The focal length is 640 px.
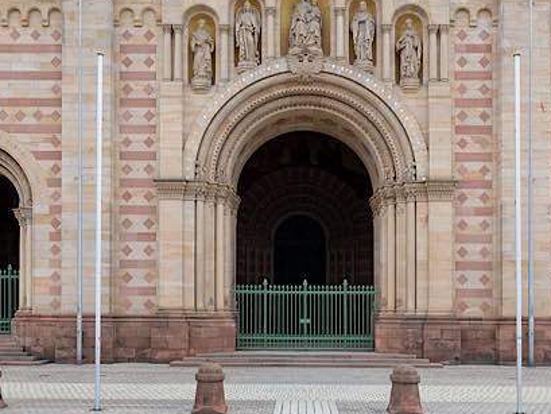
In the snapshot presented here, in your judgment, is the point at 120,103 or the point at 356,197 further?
the point at 356,197

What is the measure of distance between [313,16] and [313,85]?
6.42 feet

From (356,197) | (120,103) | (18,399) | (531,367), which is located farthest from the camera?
(356,197)

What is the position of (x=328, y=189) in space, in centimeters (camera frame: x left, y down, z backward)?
(-219, -68, -2665)

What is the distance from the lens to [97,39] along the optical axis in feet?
63.7

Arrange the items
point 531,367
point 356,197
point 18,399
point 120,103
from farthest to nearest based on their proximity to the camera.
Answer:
1. point 356,197
2. point 120,103
3. point 531,367
4. point 18,399

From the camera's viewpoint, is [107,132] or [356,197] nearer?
[107,132]

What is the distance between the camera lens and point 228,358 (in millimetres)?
17986

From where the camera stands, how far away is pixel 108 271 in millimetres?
18581

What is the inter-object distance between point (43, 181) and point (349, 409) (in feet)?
40.4

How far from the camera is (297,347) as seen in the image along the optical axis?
19525 millimetres

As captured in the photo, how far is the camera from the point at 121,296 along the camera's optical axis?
741 inches

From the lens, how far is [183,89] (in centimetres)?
1954

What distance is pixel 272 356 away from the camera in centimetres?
1820

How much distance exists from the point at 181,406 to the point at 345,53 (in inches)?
474

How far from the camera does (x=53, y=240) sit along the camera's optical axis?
19.0 m

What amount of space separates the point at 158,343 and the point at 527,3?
14.4m

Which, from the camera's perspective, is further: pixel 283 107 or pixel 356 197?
pixel 356 197

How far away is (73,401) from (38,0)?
12824 millimetres

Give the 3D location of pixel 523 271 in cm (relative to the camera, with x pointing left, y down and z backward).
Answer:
(-717, 188, -1820)

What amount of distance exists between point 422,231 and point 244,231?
368 inches

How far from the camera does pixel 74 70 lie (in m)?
19.4

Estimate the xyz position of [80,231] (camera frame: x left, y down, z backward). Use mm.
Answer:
(5338, 699, -17819)
